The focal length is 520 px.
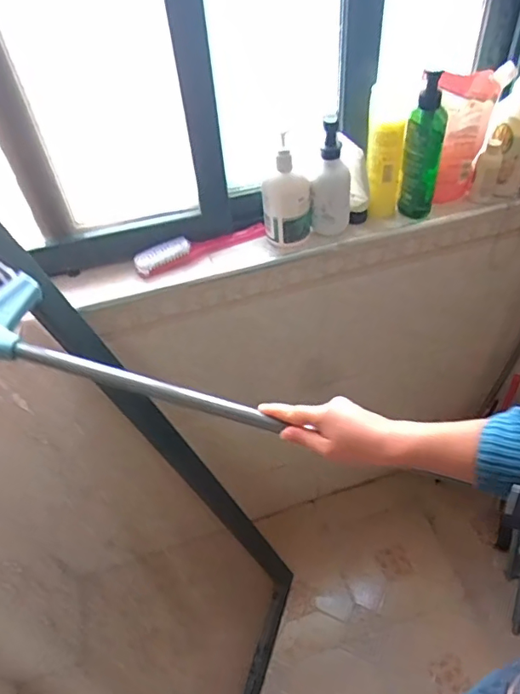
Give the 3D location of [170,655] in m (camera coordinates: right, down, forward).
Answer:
(-0.184, 0.635, 1.046)

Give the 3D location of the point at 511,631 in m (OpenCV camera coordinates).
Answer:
(0.653, 0.739, 1.289)

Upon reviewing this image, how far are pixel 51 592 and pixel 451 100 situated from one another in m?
0.977

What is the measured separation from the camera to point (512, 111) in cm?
87.6

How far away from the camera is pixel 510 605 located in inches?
52.11

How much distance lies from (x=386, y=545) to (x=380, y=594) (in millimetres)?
135

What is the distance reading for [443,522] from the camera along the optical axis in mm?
1450

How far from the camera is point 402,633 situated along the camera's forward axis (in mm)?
1337

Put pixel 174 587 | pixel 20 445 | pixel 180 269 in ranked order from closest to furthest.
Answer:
1. pixel 20 445
2. pixel 180 269
3. pixel 174 587

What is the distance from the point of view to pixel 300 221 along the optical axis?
2.902 ft

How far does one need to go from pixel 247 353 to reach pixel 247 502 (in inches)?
27.03

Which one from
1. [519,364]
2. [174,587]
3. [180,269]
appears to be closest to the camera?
[180,269]

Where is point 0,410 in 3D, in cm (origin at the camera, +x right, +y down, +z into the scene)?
(-36.1, 9.0, 73.6)

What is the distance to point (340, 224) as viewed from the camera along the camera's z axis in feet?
3.003

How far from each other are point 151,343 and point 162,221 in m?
0.219

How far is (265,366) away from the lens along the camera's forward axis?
3.538 ft

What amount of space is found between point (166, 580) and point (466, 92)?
1004mm

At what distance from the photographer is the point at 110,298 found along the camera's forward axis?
847 mm

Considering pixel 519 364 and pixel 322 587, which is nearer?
pixel 519 364

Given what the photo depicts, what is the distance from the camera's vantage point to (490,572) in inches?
54.00

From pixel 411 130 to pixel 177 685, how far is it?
45.44 inches

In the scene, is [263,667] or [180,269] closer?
[180,269]

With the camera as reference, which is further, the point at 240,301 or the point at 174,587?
the point at 174,587
